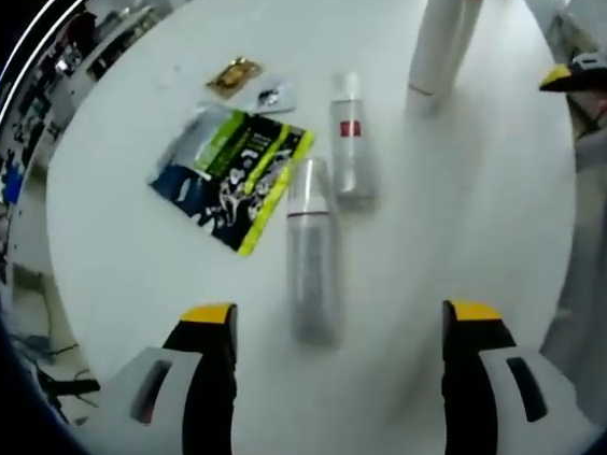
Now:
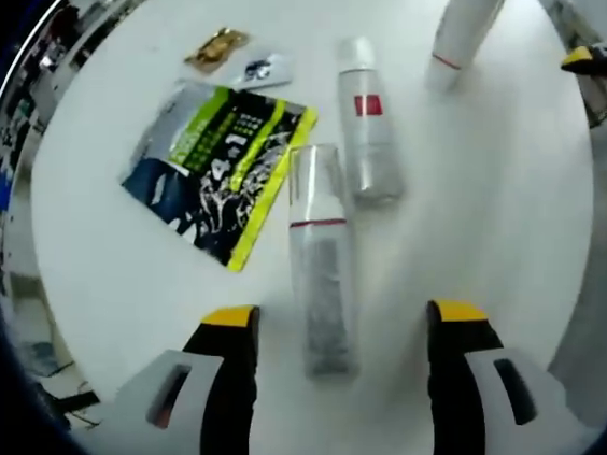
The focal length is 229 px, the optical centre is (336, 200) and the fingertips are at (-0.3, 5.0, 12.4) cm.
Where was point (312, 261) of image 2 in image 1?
[302, 242]
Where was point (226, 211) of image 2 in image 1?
[240, 209]
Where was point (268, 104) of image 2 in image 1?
[276, 127]
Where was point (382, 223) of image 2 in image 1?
[361, 222]
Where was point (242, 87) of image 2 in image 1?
[255, 112]
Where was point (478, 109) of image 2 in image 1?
[454, 130]
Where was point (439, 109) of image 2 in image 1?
[417, 130]
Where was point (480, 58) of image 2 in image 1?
[459, 84]
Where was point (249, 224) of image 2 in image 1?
[257, 219]
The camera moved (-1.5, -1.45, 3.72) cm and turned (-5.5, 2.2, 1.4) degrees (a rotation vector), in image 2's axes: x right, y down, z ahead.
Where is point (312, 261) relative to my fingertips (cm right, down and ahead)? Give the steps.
In image 1: (302, 242)
Lens distortion: small
With the camera's turn undone = (302, 242) rotated by (5.5, -2.2, -1.4) degrees = (294, 221)
Shift in y = 221 - 261 = -40 px
Pixels from centre = 221 - 200 = 21 px
Depth = (focal length × move down - pixels from centre × move ahead) / shift = (229 × (-1.45) - 21 × 3.72) / (-40) = (-332.05 - 78.12) / (-40) = -410.17 / (-40) = 10.3 cm
Right of the camera = (x - centre x) × depth / focal length = (312 - 336) × 10.3 / 229 = -1.1 cm
Down from the camera = (y - centre y) × depth / focal length = (261 - 200) × 10.3 / 229 = 2.7 cm
Offset = (right, down, depth) - fingertips = (-1.1, 2.7, 10.3) - (-0.3, 5.0, 12.4) = (-0.8, -2.3, -2.1) cm
Between the fingers? no
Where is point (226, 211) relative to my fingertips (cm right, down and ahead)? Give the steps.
In image 1: (240, 209)
Lens distortion: small
With the camera's turn undone = (240, 209) rotated by (5.5, -2.2, -1.4) degrees = (229, 189)
Shift in y = 189 - 211 = -22 px
Pixels from centre = 189 - 200 = -11 px
Depth = (focal length × move down - pixels from centre × move ahead) / shift = (229 × (-1.45) - (-11) × 3.72) / (-22) = (-332.05 - (-40.92)) / (-22) = -291.13 / (-22) = 13.2 cm
Right of the camera ≈ -6.9 cm
Down from the camera ≈ 0.7 cm
Offset = (right, down, depth) - fingertips = (-6.9, 0.7, 13.2) - (-0.3, 5.0, 12.4) = (-6.6, -4.3, 0.8) cm
Between the fingers? no
